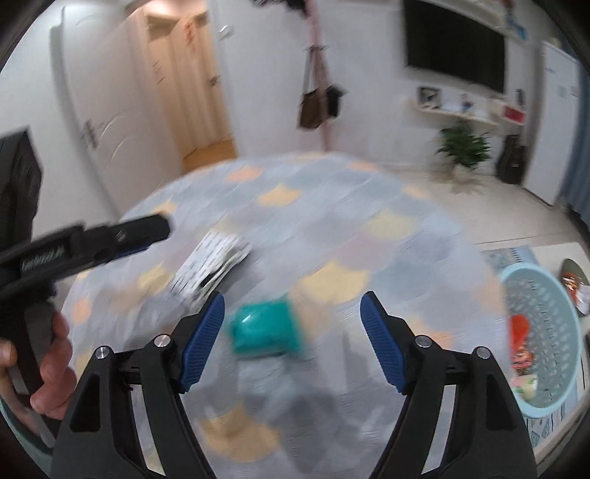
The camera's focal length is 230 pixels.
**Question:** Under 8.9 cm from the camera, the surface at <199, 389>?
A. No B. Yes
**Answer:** A

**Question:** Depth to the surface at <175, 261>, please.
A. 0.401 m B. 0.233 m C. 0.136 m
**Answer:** B

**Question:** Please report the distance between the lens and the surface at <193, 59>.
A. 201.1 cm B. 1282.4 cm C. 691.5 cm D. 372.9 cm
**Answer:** A

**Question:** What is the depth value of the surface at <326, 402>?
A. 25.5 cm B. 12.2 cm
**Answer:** B

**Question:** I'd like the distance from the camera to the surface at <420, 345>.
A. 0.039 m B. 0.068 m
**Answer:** B

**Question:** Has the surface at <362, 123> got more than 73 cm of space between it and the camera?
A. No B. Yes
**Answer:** B

